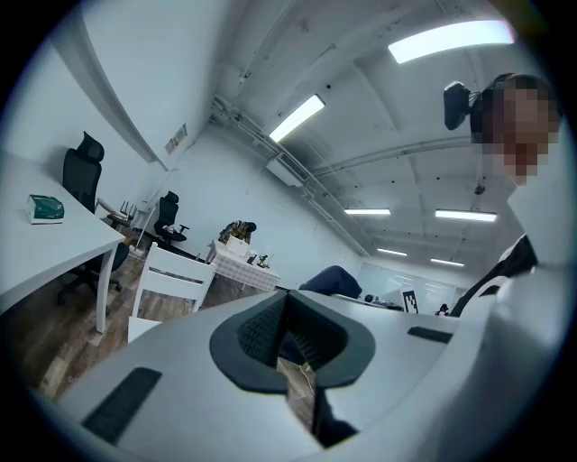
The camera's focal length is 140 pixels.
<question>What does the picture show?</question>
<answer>A wide-angle view from a gripper shows a white-walled room with desks, chairs, ceiling lights and a person at the right whose face is blurred out.</answer>
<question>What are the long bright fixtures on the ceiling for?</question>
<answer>Lighting the room</answer>
<question>Which is farther away in this picture, the surface at <228, 154> or the cloth at pixel <330, 280>?</question>
<answer>the surface at <228, 154></answer>
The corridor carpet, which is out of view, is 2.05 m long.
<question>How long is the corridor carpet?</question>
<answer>2.05 m</answer>
<question>From this vantage point, how far off is the surface at <370, 187> (cm)? Say it as you would aloud.</question>
<answer>three hundred twenty-seven centimetres</answer>
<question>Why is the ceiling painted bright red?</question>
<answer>It isn't red; it's white or pale grey.</answer>
